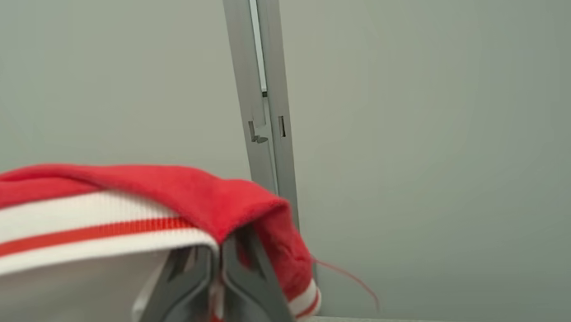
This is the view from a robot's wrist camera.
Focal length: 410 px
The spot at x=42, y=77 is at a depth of 60 centimeters.
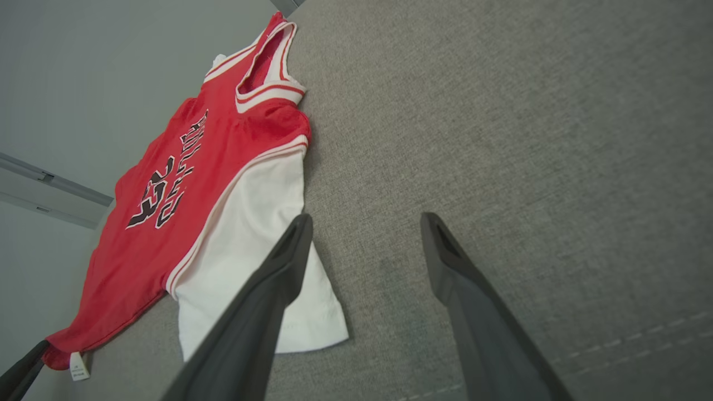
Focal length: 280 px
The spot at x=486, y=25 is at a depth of 15 centimeters.
